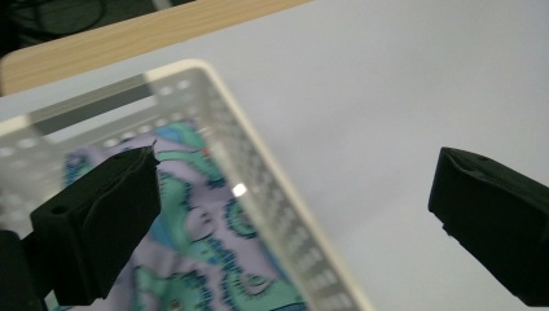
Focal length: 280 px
(1) Determine the distance from the spot at x=73, y=275 to the crumpled cloth at x=214, y=240. Reply in plain English.
Solution: Estimated: 4.9 in.
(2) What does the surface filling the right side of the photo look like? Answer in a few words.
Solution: A plain, pale grey-white tabletop
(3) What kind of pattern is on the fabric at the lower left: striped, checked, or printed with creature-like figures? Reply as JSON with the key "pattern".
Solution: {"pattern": "printed with creature-like figures"}
(4) Estimate how far from the lens the spot at x=478, y=188 is. Reply in plain English.
Solution: The spot at x=478, y=188 sits about 2.9 in away.
(5) How far off is the spot at x=101, y=38 from whoever took this picture? Reply in plain English.
Solution: 13.8 in from the camera.
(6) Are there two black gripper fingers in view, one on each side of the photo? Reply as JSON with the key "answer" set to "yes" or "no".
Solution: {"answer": "yes"}
(7) farther from camera: the spot at x=102, y=272 than the crumpled cloth at x=214, y=240?
Solution: no
